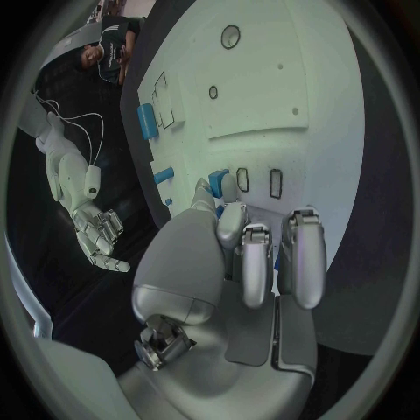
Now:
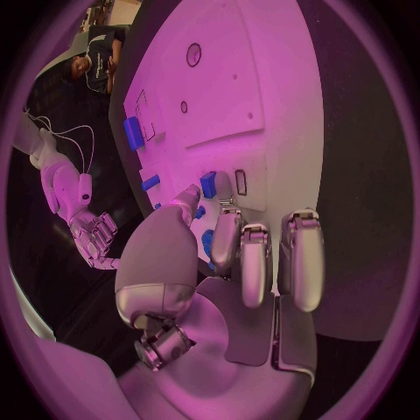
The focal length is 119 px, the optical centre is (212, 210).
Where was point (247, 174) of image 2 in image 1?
[284, 175]
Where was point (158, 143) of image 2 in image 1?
[175, 133]
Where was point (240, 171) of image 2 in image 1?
[276, 170]
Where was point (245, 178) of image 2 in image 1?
[281, 180]
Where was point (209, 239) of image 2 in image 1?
hidden
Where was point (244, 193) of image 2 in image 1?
[278, 196]
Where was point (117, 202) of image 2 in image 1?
[124, 194]
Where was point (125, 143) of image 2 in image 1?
[136, 132]
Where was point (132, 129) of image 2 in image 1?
[146, 115]
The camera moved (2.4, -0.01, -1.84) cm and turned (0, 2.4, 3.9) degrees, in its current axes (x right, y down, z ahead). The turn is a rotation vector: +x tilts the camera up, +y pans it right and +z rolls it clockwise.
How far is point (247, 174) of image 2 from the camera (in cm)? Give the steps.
In image 1: (284, 175)
Lens distortion: too large to triangulate
Depth by eye ≈ 11.8 cm
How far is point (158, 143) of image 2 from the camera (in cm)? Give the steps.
In image 1: (175, 133)
Lens distortion: too large to triangulate
Depth by eye ≈ 19.7 cm
